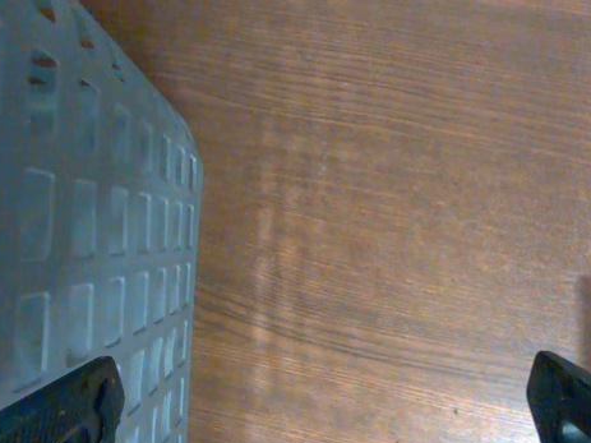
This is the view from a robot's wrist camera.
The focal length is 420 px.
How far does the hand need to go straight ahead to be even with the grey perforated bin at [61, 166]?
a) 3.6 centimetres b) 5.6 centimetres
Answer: b
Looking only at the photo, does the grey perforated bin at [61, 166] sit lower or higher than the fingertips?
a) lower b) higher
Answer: b
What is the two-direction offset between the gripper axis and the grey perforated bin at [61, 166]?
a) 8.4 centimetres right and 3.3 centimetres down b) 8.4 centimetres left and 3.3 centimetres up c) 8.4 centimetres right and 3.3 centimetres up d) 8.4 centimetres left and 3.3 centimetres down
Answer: b
